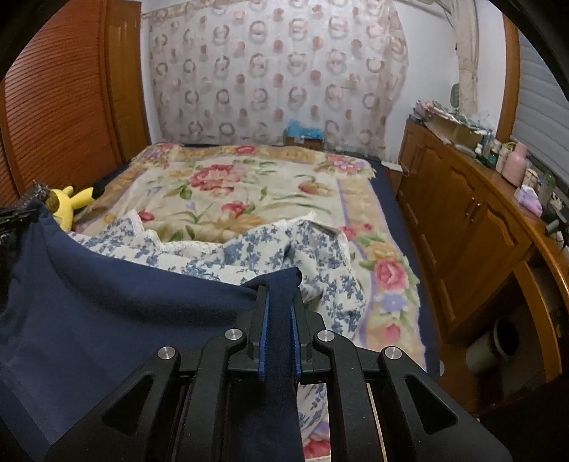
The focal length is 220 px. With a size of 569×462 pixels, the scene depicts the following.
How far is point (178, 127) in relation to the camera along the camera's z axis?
183.2 cm

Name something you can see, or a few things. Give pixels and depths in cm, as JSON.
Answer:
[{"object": "bed", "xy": [359, 213], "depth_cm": 78.0}]

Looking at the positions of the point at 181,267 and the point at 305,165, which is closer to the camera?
the point at 181,267

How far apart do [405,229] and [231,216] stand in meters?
0.644

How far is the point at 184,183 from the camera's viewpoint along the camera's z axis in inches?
36.50

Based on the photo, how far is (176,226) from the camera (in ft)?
2.216

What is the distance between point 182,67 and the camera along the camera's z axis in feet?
4.622

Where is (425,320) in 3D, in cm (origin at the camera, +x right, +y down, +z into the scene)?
(38.9, 22.5, 45.4)

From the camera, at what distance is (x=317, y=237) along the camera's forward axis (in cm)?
62.4

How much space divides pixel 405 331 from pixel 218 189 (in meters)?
0.831

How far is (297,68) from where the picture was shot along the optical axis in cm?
138.8

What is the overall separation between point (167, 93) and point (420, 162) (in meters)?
2.315

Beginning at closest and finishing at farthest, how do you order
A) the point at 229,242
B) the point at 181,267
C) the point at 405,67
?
the point at 181,267 → the point at 229,242 → the point at 405,67

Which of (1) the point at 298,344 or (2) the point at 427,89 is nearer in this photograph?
(1) the point at 298,344

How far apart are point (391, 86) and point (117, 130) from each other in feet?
6.678

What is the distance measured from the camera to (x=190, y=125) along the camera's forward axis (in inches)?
71.38

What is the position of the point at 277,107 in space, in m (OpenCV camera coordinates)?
(-0.015, -1.094, 1.639)

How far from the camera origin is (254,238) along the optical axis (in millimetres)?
541
